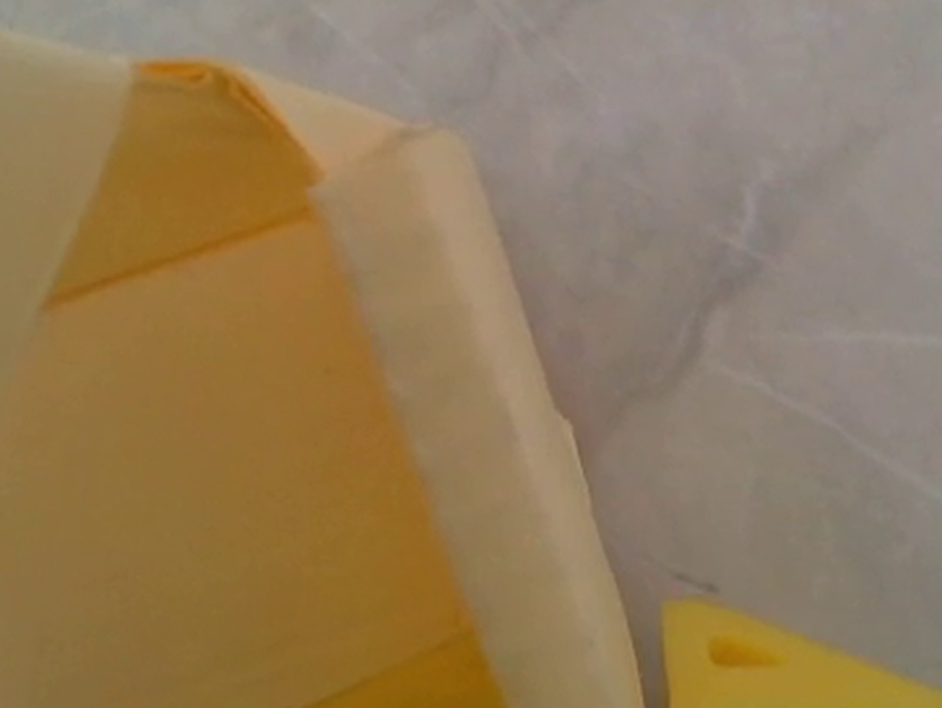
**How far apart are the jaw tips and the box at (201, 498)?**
42 mm.

